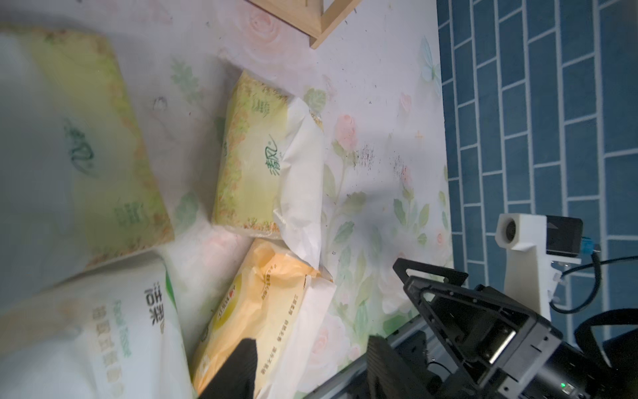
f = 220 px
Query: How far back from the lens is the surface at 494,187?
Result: I'd estimate 483 millimeters.
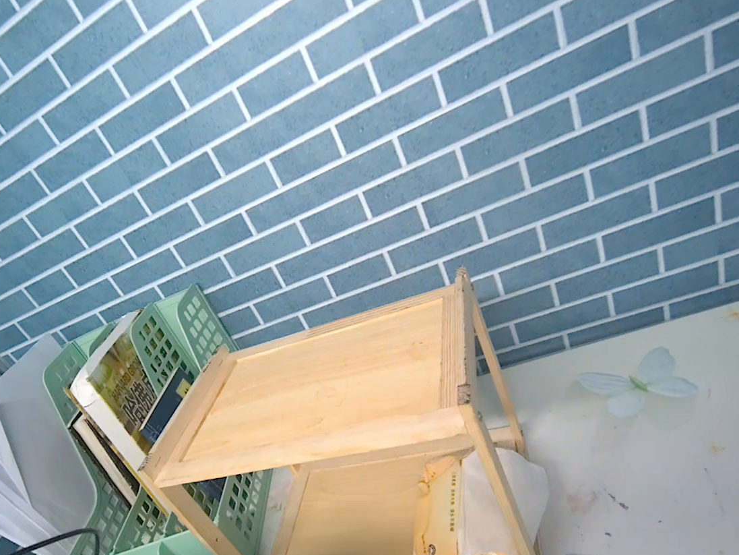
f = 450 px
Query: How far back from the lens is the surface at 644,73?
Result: I'd estimate 528 millimeters.
